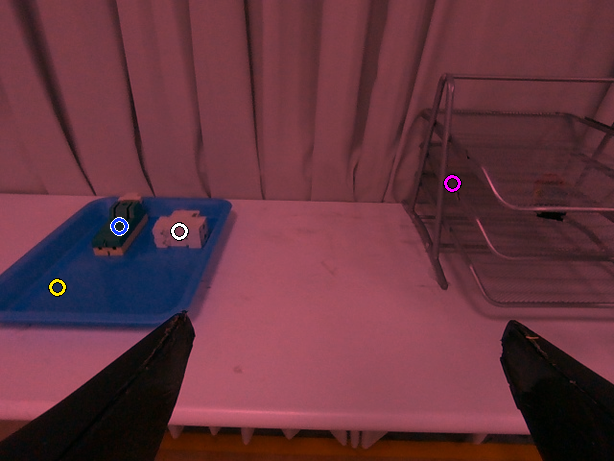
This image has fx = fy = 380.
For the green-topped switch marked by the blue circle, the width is 5.6 centimetres.
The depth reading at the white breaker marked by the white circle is 60.1 centimetres.
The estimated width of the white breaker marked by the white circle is 8.4 centimetres.
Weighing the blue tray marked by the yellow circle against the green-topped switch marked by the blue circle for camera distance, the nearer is the blue tray.
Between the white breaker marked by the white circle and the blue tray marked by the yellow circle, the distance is 18.3 centimetres.
